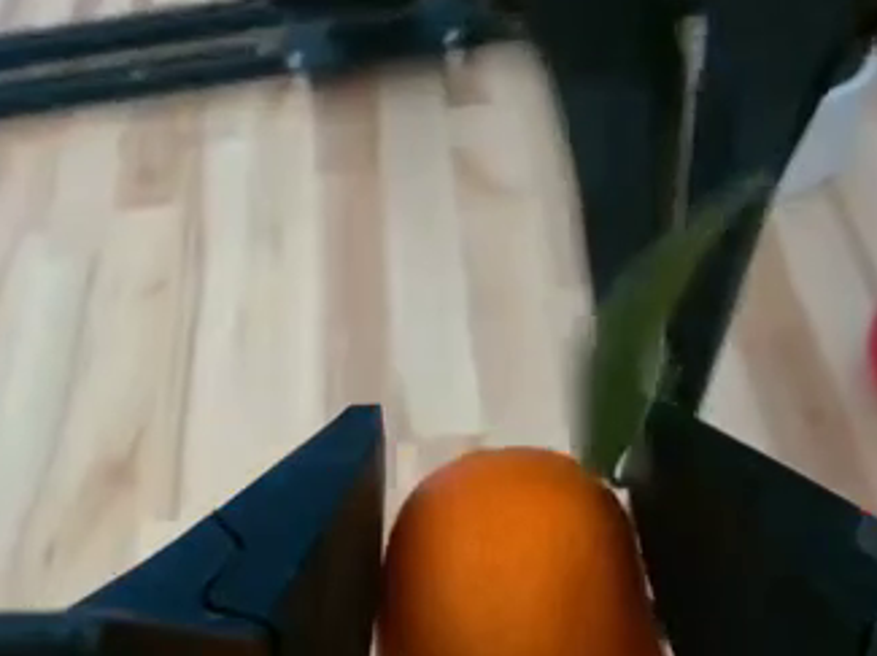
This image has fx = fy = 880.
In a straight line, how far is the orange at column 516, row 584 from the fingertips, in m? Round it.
0.02 m.
